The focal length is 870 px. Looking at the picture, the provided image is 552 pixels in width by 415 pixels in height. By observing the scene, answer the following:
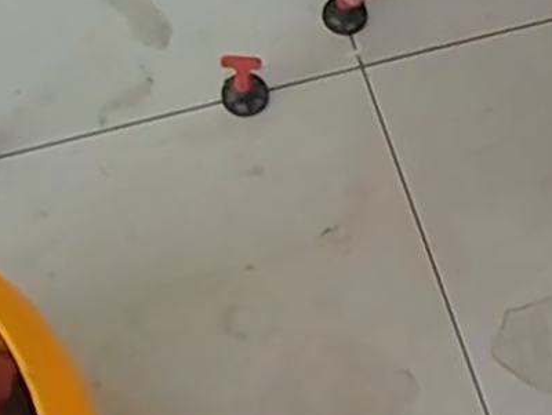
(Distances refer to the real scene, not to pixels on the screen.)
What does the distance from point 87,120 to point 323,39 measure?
0.17 meters

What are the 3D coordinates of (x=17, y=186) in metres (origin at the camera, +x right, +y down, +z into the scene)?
(-0.162, -0.013, 0.554)

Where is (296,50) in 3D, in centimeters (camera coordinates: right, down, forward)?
(1.4, -10.6, 58.9)

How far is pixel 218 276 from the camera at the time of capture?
1.742 ft

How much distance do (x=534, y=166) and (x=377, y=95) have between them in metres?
0.11

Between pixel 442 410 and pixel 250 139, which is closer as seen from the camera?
pixel 442 410

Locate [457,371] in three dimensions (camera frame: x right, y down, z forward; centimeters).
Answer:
(10.8, 9.8, 51.4)

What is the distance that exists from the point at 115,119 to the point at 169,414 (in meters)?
0.19

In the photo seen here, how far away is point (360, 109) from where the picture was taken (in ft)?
1.89

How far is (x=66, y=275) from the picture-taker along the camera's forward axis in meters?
0.53

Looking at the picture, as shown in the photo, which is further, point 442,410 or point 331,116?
point 331,116

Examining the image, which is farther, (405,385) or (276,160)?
(276,160)

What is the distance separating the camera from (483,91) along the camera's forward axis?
581 mm

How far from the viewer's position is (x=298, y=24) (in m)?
0.60

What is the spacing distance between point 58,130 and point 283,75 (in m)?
0.15

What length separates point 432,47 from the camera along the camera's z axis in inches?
23.30

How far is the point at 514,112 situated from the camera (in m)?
0.57

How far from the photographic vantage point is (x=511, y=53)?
1.946ft

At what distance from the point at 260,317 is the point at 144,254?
0.08m

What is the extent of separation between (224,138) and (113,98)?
0.256ft

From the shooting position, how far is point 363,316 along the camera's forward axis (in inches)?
20.66
